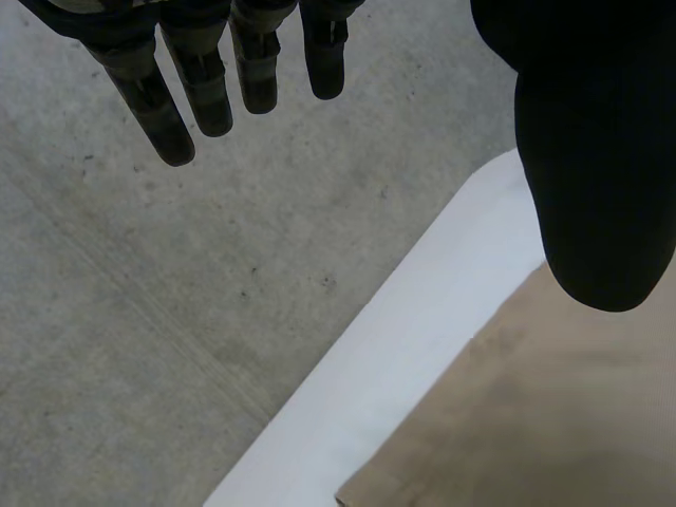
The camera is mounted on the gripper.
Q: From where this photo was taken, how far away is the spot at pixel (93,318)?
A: 50.7 centimeters
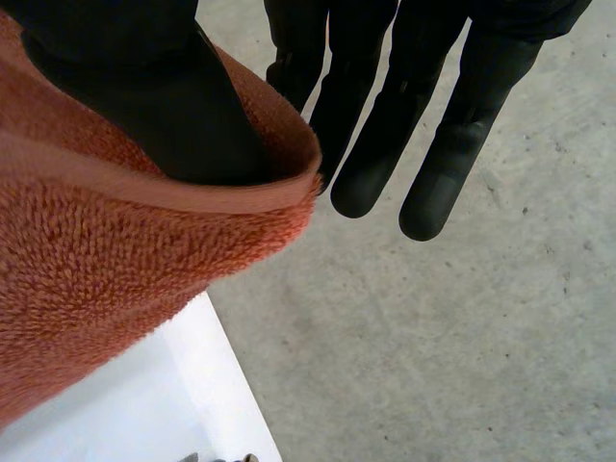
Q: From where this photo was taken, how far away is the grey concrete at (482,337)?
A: 64.8 centimeters
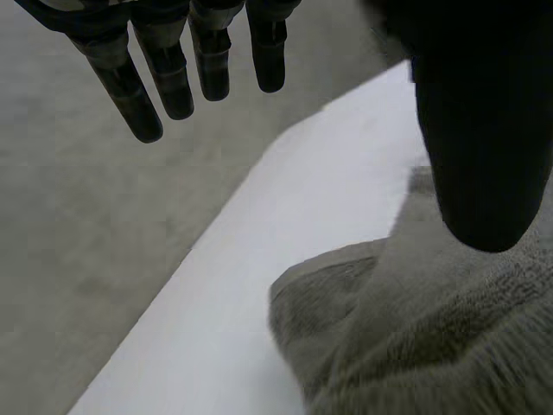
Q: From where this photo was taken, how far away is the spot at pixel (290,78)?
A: 108.3 centimeters
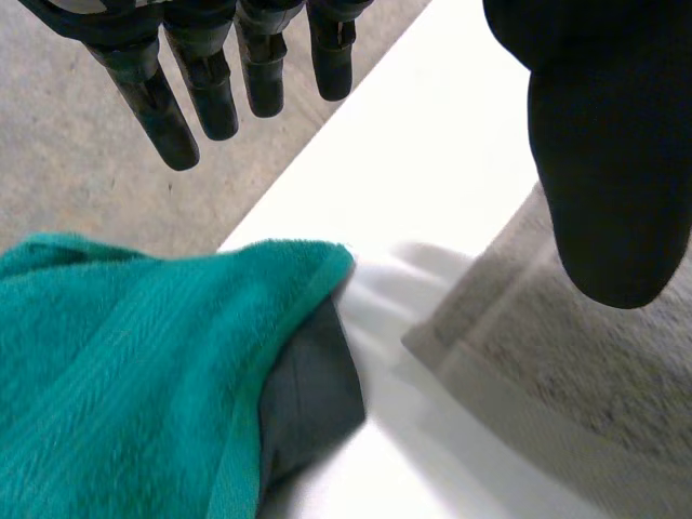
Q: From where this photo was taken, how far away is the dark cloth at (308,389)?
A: 20.4 centimeters
